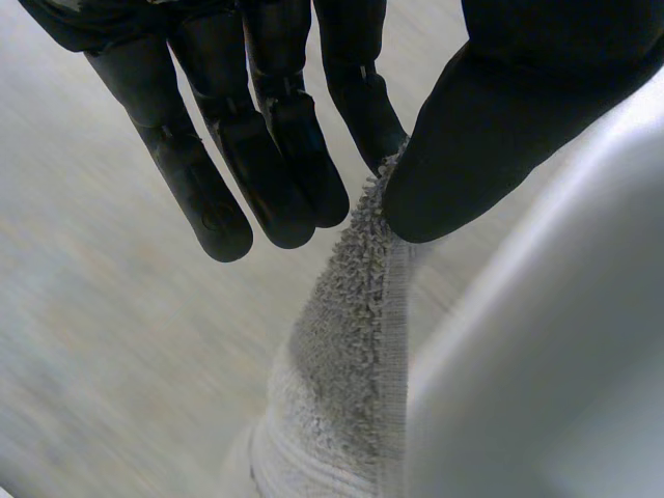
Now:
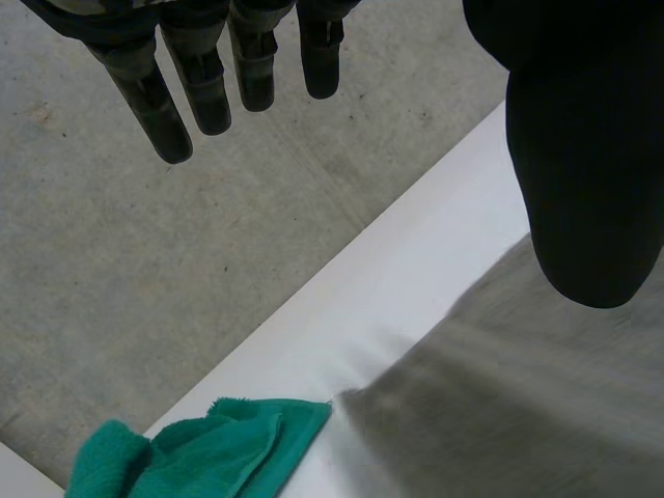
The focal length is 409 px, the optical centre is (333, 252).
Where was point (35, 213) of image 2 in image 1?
[164, 363]
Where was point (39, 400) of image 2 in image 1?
out of view
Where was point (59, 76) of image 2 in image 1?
[177, 233]
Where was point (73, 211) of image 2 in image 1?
[196, 356]
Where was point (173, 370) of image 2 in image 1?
out of view
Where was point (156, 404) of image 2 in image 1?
out of view
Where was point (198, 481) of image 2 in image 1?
out of view
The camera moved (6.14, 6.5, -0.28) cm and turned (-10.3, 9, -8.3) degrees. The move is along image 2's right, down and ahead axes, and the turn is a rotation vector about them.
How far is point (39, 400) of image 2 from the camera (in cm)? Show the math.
Same point in image 1: out of view, so can't triangulate
Estimated depth ≈ 54.4 cm
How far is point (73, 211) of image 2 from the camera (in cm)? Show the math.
Same point in image 1: (196, 356)
Lens distortion: small
Without the rotation = (196, 356) rotated by (10.3, -9, 8.3) degrees = (115, 259)
Parallax in y = 259 - 211 = 48 px
Pixels from centre = 259 - 252 = 7 px
Depth = (focal length × move down - pixels from centre × move ahead) / parallax = (409 × 6.5 - 7 × (-0.28)) / 48 = (2658.5 - (-1.96)) / 48 = 2660.46 / 48 = 55.4 cm
